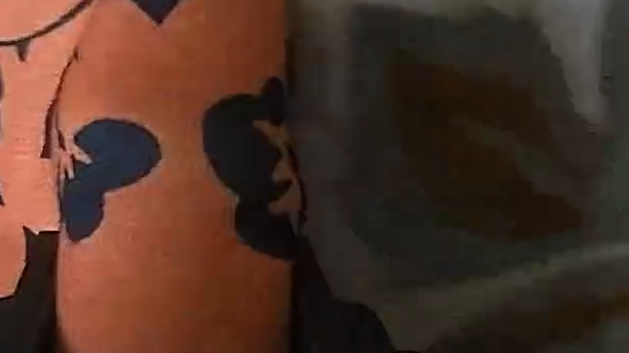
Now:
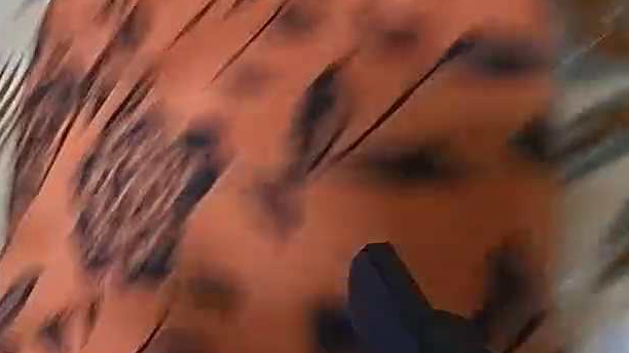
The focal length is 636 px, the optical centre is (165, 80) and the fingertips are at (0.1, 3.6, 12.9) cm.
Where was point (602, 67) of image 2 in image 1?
[478, 250]
